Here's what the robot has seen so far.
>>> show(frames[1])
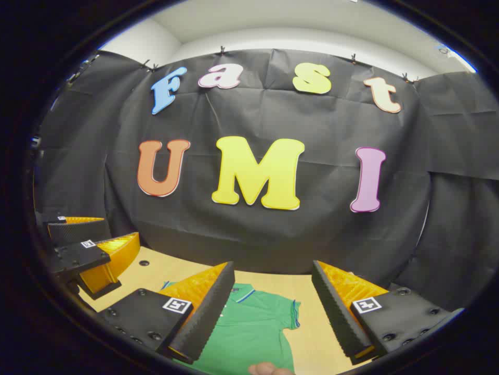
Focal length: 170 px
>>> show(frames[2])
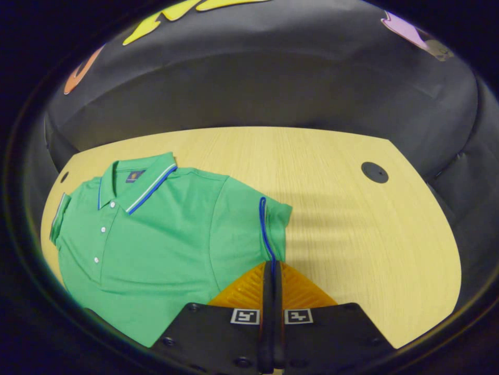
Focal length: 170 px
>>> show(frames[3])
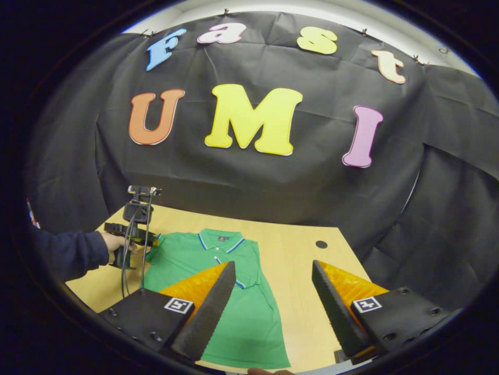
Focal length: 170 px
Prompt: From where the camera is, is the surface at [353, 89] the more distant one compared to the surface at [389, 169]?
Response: No

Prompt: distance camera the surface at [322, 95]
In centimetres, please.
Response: 53.0

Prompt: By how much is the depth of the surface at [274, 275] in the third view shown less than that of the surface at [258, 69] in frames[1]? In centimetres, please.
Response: 19.9

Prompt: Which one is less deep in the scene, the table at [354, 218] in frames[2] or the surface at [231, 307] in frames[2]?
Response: surface at [231, 307] in frames[2]

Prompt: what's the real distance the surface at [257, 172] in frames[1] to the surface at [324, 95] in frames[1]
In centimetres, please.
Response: 53.1

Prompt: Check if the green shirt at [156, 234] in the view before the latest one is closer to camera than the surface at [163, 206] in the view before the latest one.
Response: Yes

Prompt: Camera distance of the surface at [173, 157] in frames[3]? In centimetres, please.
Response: 68.3

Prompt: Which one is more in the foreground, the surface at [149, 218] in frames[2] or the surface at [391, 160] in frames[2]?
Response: surface at [149, 218] in frames[2]

